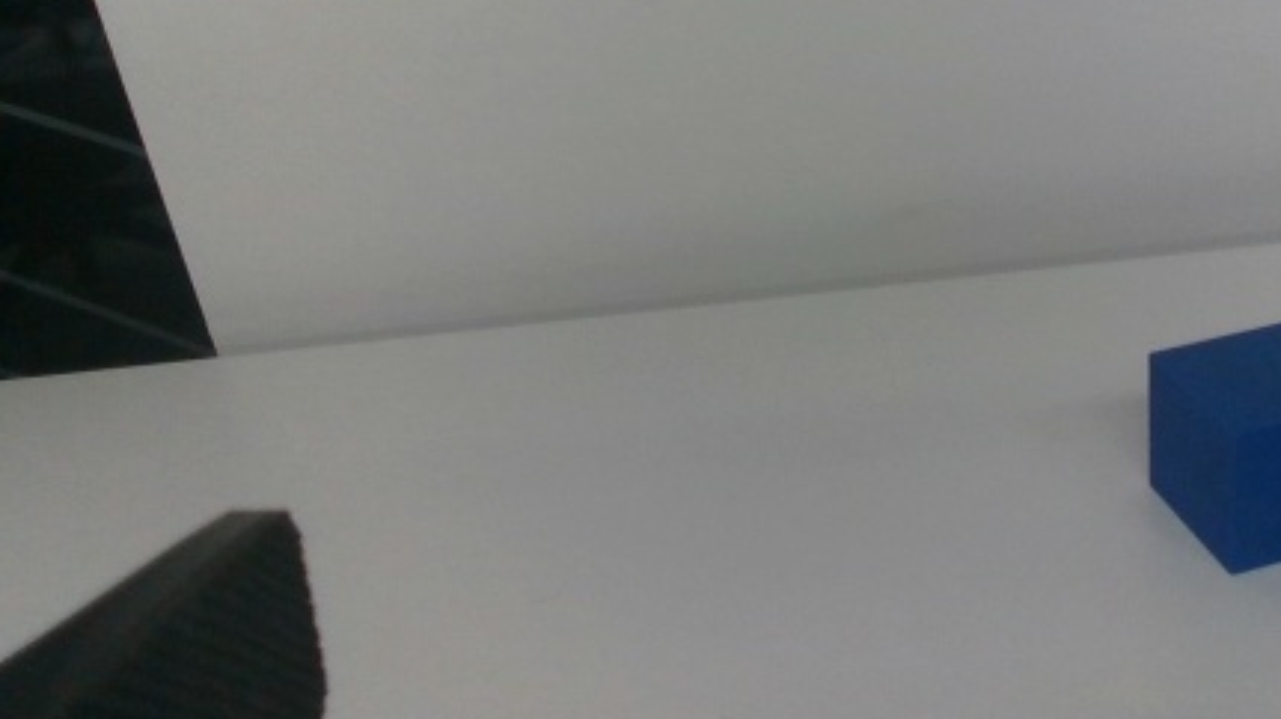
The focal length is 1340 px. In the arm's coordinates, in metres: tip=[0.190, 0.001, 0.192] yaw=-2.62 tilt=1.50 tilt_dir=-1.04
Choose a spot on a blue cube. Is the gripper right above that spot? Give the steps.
Blue cube: at (1267, 444)
Going straight down, the gripper lands: below the picture
Error right in the picture ≈ 0.122 m
Error up in the picture ≈ 0.228 m
Picture right, in the arm's axes = (cos(yaw), sin(yaw)) = (cos(-2.62), sin(-2.62)) = (-0.867, -0.498)
Picture up, in the arm's axes = (-sin(yaw), cos(yaw)) = (0.498, -0.867)
Move = error right · picture right + error up · picture up = 0.122 · (-0.867, -0.498) + 0.228 · (0.498, -0.867) = (0.008, -0.258) m
Target = tip + move = (0.190, 0.001) + (0.008, -0.258) = (0.198, -0.257) m
Distance to move = √(0.008² + (-0.258)²) = 0.258 m
Lined up (within 0.02 m)? 0.258 ≥ 0.02, so no
